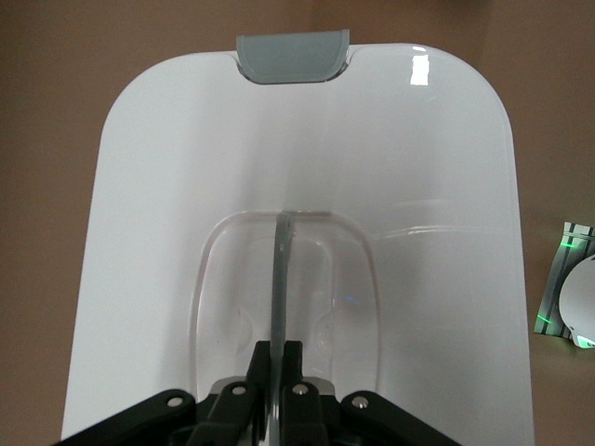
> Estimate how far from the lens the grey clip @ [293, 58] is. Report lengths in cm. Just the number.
19
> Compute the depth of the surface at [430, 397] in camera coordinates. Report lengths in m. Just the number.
0.17
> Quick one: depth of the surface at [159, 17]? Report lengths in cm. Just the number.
36
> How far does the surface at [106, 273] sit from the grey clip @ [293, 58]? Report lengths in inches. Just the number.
6
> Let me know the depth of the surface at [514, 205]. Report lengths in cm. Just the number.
17
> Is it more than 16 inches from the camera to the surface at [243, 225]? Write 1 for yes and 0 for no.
0
